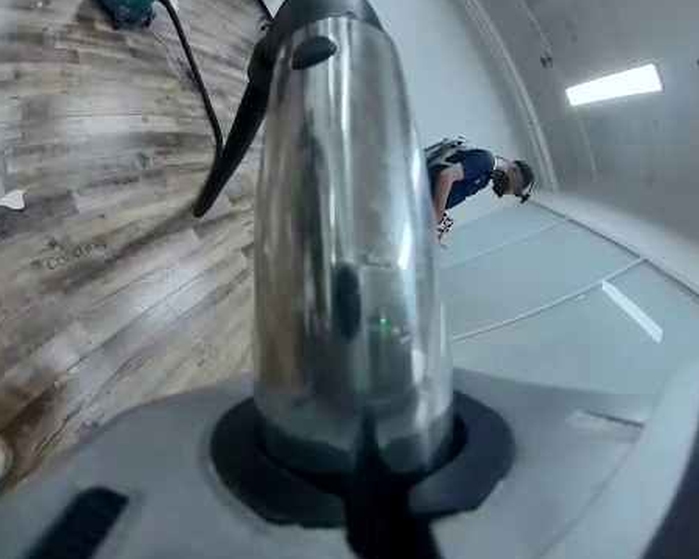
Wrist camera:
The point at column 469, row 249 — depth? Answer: 2.6 metres.
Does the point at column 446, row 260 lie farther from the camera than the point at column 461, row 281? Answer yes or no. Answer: Yes.
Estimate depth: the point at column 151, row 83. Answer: 0.7 metres.
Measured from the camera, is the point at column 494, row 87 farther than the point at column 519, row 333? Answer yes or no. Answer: Yes.
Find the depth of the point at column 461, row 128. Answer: 2.8 metres.
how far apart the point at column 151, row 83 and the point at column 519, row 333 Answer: 2.6 metres.
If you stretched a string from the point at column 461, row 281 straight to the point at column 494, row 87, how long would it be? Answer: 2.9 metres.
